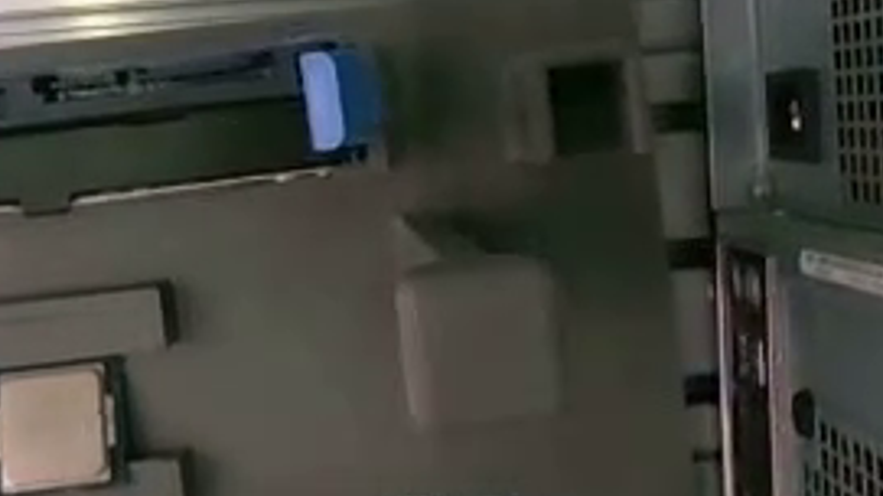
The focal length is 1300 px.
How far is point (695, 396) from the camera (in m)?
0.38
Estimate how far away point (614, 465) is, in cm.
36.9
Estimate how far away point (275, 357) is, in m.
0.37
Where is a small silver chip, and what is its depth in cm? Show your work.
Position in the image: (53, 416)
Edges: (46, 368), (58, 488)
Apparent size = √((58 − 46)² + (488 − 368)²) = 121 px
Physical size ≈ 3.2 cm
Depth = focal length × physical size ÷ apparent size = 1300 × 3.2 ÷ 121 = 34.4 cm
